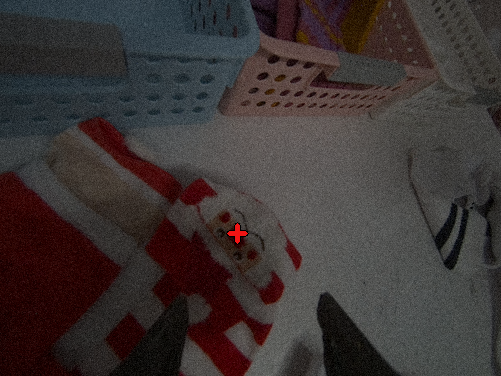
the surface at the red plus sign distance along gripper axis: 35 mm
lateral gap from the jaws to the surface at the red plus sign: 7 mm to the left
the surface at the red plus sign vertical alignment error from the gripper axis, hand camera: 8 mm up
